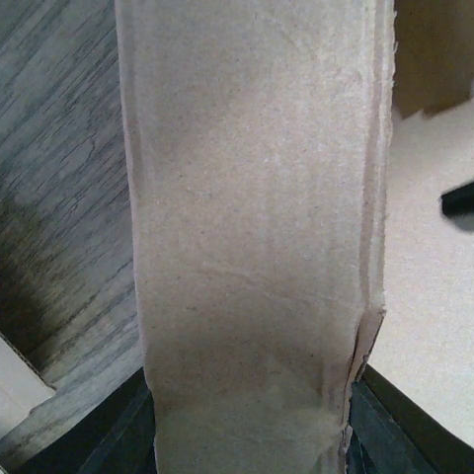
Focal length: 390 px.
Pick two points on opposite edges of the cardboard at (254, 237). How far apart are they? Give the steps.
True size ≈ 4.6 cm
Opposite edges: (134, 237), (382, 237)
Size in pixels = 382 - 134 = 248 px
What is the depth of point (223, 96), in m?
0.07
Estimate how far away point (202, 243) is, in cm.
7.0
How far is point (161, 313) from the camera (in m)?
0.07
